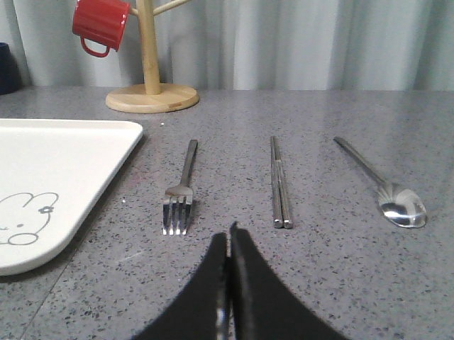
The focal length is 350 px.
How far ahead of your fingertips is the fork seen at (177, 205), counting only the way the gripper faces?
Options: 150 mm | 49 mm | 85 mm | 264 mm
150 mm
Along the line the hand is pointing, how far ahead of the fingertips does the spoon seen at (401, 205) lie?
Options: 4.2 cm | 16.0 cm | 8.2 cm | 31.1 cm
16.0 cm
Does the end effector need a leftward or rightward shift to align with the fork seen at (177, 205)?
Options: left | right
left
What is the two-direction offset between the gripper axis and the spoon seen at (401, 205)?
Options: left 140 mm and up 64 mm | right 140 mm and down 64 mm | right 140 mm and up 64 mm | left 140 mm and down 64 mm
right 140 mm and down 64 mm
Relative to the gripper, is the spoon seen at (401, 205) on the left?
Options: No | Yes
No
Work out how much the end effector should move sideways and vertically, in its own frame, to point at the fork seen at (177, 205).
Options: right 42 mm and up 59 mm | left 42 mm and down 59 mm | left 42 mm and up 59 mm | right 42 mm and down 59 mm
left 42 mm and down 59 mm
